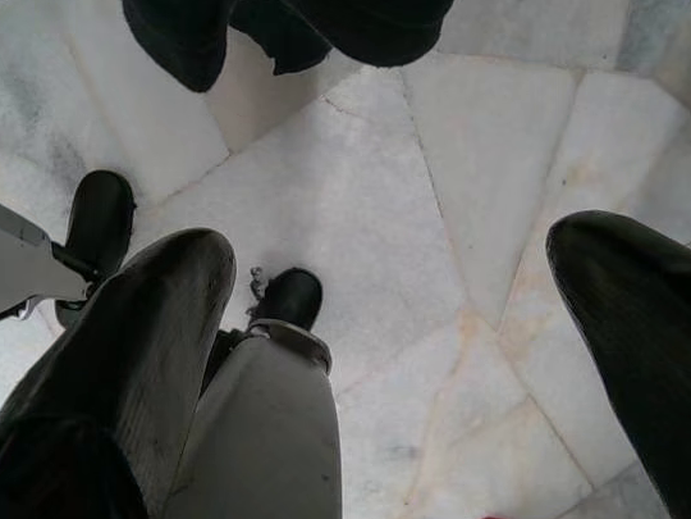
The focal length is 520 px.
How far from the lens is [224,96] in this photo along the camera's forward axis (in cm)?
59.8

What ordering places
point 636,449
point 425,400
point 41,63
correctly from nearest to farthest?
point 636,449 < point 41,63 < point 425,400

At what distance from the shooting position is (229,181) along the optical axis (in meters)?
0.611

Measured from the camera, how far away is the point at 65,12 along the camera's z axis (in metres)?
0.566

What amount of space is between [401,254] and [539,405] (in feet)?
0.906

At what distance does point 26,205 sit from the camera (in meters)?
0.591

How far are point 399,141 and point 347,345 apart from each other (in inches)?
10.17

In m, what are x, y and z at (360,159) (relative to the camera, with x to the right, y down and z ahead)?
(0.017, -0.120, 0.625)

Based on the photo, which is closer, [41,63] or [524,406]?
[41,63]

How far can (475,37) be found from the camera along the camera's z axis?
62.0 cm

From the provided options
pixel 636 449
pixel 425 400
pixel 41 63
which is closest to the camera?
pixel 636 449

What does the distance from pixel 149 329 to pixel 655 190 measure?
75.0 cm

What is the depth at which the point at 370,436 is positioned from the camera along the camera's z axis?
0.674 metres

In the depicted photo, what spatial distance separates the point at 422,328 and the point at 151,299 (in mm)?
612

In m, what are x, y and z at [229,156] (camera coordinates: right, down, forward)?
(-0.138, -0.121, 0.608)

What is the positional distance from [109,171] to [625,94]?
633 mm

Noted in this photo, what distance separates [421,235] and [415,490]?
33.7cm

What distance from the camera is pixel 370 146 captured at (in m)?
0.624

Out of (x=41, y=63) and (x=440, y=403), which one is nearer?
(x=41, y=63)

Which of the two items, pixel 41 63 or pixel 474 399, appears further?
pixel 474 399

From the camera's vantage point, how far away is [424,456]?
68.7 centimetres

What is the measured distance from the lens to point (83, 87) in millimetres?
580

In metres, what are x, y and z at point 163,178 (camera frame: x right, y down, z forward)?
(-0.216, -0.095, 0.604)
